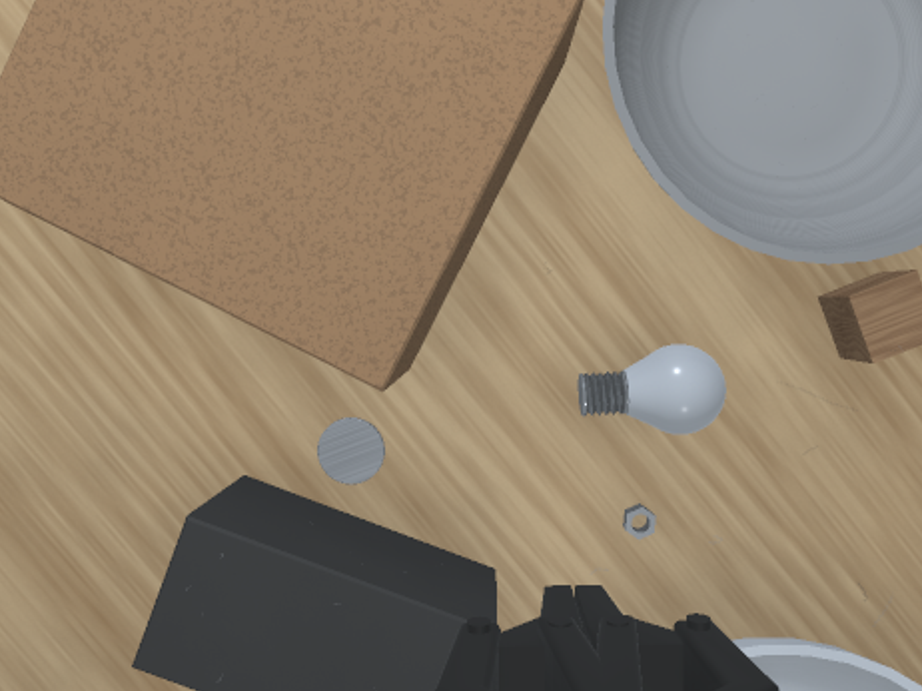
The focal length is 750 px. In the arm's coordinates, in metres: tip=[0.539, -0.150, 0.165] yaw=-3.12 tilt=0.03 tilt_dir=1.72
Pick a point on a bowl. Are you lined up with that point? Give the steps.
Bowl: pixel (835, 48)
Going straight down, the gripper lands at: (545, 517)
Offset right in the image: about 0.094 m
Offset up in the image: about 0.151 m
Image right, in the arm's axes = (cos(yaw), sin(yaw)) = (cos(-3.12), sin(-3.12)) = (-1.000, -0.022)
Image up, in the arm's axes = (-sin(yaw), cos(yaw)) = (0.022, -1.000)
Move = offset right * image right + offset up * image up = 0.094 * (-1.000, -0.022) + 0.151 * (0.022, -1.000) = (-0.091, -0.153) m
New position = tip + move = (0.539, -0.150) + (-0.091, -0.153) = (0.448, -0.303) m
Distance to move = sqrt((-0.091)^2 + (-0.153)^2) = 0.178 m
Lined up (within 0.02 m)? 0.178 >= 0.02, so no
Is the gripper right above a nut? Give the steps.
Nut: pixel (639, 530)
Going straight down, the gripper lands at: (545, 517)
Offset right in the image: about 0.031 m
Offset up in the image: about -0.005 m
Image right, in the arm's axes = (cos(yaw), sin(yaw)) = (cos(-3.12), sin(-3.12)) = (-1.000, -0.022)
Image up, in the arm's axes = (-sin(yaw), cos(yaw)) = (0.022, -1.000)
Move = offset right * image right + offset up * image up = 0.031 * (-1.000, -0.022) + (-0.005) * (0.022, -1.000) = (-0.031, 0.004) m
New position = tip + move = (0.539, -0.150) + (-0.031, 0.004) = (0.508, -0.146) m
Distance to move = sqrt((-0.031)^2 + 0.004^2) = 0.031 m
Lined up (within 0.02 m)? 0.031 >= 0.02, so no
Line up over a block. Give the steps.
Block: pixel (308, 610)
Going straight down, the gripper lands at: (545, 517)
Offset right in the image: about -0.068 m
Offset up in the image: about -0.010 m
Image right, in the arm's axes = (cos(yaw), sin(yaw)) = (cos(-3.12), sin(-3.12)) = (-1.000, -0.022)
Image up, in the arm's axes = (-sin(yaw), cos(yaw)) = (0.022, -1.000)
Move = offset right * image right + offset up * image up = -0.068 * (-1.000, -0.022) + (-0.010) * (0.022, -1.000) = (0.068, 0.011) m
New position = tip + move = (0.539, -0.150) + (0.068, 0.011) = (0.607, -0.139) m
Distance to move = sqrt(0.068^2 + 0.011^2) = 0.069 m
Lined up before the move (within 0.02 m)? 0.069 >= 0.02, so no
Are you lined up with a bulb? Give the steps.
Bulb: pixel (659, 390)
Going straight down, the gripper lands at: (545, 517)
Offset right in the image: about 0.033 m
Offset up in the image: about 0.045 m
Image right, in the arm's axes = (cos(yaw), sin(yaw)) = (cos(-3.12), sin(-3.12)) = (-1.000, -0.022)
Image up, in the arm's axes = (-sin(yaw), cos(yaw)) = (0.022, -1.000)
Move = offset right * image right + offset up * image up = 0.033 * (-1.000, -0.022) + 0.045 * (0.022, -1.000) = (-0.032, -0.046) m
New position = tip + move = (0.539, -0.150) + (-0.032, -0.046) = (0.507, -0.196) m
Distance to move = sqrt((-0.032)^2 + (-0.046)^2) = 0.056 m
Lined up (within 0.02 m)? 0.056 >= 0.02, so no
